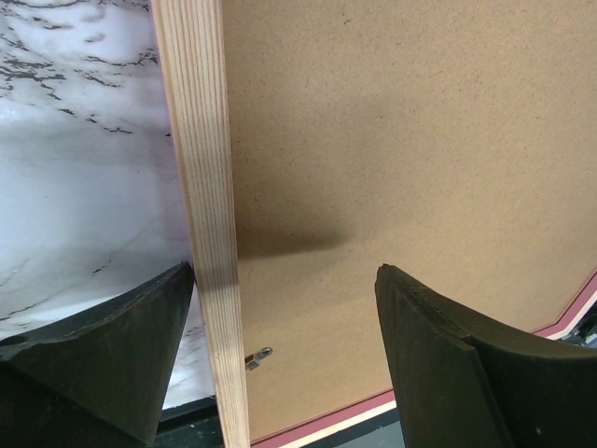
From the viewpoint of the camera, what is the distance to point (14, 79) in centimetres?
9.3

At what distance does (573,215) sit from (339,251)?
0.173 meters

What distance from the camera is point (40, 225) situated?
0.118 metres

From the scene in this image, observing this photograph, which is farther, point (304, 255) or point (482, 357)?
point (304, 255)

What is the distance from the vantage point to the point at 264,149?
12.7cm

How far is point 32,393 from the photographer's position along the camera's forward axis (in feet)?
0.195

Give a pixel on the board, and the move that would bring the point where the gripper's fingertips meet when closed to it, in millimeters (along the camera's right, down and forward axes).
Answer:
(401,140), offset (47, -54, -3)

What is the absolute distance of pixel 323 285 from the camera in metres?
0.181

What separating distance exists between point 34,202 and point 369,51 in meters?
0.117

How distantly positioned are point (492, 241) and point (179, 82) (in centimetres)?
19.5

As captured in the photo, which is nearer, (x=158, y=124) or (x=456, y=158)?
(x=158, y=124)

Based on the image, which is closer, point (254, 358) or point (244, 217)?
point (244, 217)

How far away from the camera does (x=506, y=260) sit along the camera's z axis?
237 mm

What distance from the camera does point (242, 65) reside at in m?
0.108

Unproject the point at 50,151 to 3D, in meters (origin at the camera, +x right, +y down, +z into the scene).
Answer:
(-0.073, -0.023, 0.106)

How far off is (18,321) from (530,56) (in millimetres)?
225

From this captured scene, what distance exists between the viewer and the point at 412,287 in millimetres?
114

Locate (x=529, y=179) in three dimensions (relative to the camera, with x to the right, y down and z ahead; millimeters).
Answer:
(122, -26, 194)
